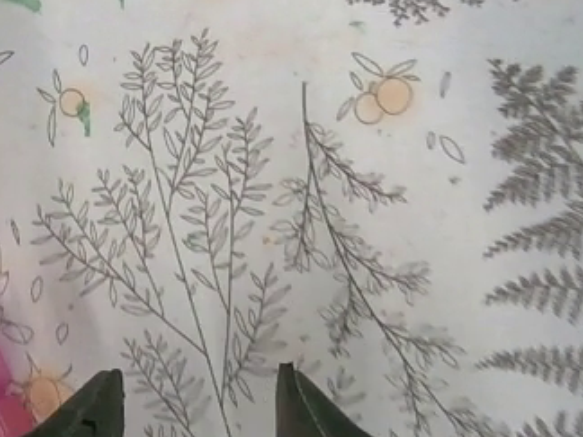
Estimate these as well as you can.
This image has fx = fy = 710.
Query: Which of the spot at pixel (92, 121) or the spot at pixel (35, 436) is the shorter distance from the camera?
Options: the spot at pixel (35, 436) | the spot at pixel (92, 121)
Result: the spot at pixel (35, 436)
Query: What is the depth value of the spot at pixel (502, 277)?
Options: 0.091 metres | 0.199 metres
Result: 0.199 metres
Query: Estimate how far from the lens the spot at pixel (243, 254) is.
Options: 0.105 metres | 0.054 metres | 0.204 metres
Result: 0.204 metres
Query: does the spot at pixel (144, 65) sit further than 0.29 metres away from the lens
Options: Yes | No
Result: No
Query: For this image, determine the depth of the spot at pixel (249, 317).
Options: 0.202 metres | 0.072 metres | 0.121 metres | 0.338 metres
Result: 0.202 metres
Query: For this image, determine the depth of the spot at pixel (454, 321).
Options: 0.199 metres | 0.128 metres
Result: 0.199 metres
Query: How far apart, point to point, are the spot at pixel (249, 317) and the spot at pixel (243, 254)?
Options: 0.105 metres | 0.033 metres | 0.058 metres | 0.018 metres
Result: 0.018 metres
